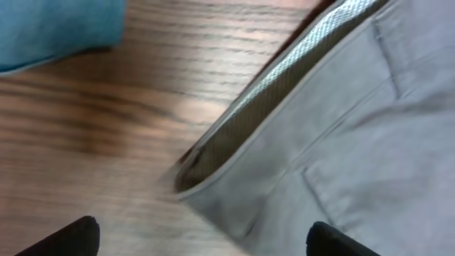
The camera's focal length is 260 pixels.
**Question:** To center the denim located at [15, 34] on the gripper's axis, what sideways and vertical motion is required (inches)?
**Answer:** Move the gripper 2.7 inches to the left and 2.6 inches up.

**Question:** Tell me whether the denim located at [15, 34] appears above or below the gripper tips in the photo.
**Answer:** The denim located at [15, 34] appears above the gripper tips in the photo.

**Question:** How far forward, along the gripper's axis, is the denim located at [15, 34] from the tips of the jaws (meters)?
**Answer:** Around 0.030 meters forward.

